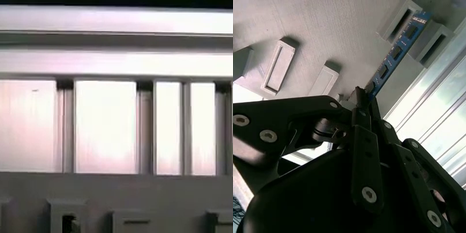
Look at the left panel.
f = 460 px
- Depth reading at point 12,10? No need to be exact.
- It's about 232 mm away.
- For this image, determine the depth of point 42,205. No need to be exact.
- 211 mm, roughly.
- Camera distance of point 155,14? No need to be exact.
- That's 244 mm.
